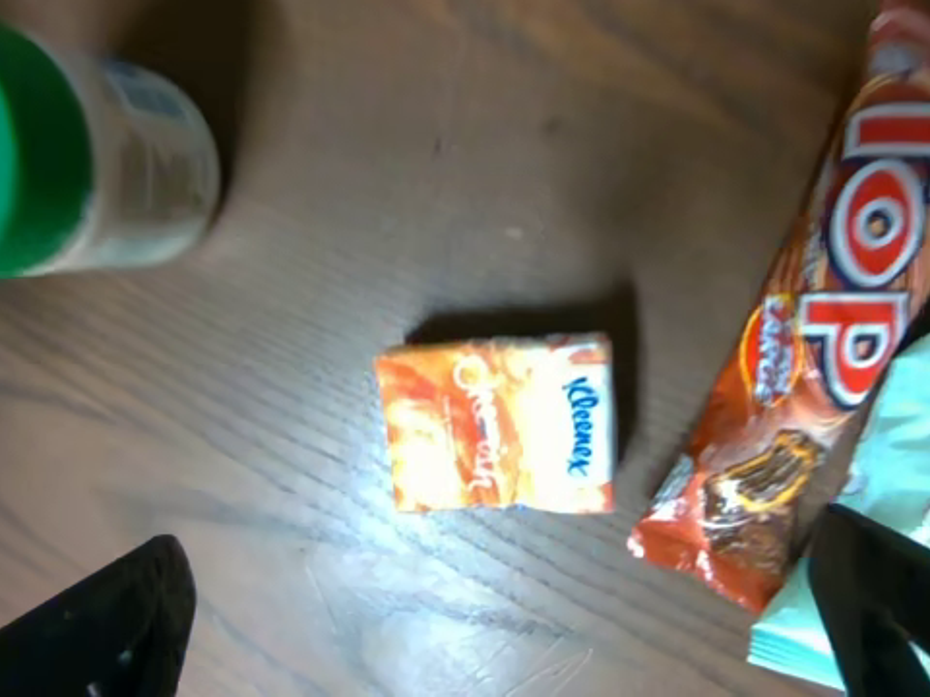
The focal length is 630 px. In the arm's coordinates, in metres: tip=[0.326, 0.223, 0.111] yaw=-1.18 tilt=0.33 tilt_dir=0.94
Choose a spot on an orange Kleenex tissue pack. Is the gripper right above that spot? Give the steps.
Orange Kleenex tissue pack: pixel (498, 403)
Going straight down, the gripper lands at: (539, 422)
Error right in the image: about -0.012 m
Error up in the image: about 0.004 m
Image right, in the arm's axes = (cos(yaw), sin(yaw)) = (cos(-1.18), sin(-1.18)) = (0.381, -0.925)
Image up, in the arm's axes = (-sin(yaw), cos(yaw)) = (0.925, 0.381)
Move = error right * image right + error up * image up = -0.012 * (0.381, -0.925) + 0.004 * (0.925, 0.381) = (-0.001, 0.013) m
Target = tip + move = (0.326, 0.223) + (-0.001, 0.013) = (0.325, 0.236) m
Distance to move = sqrt((-0.001)^2 + 0.013^2) = 0.013 m
Lined up (within 0.02 m)? 0.013 < 0.02, so yes
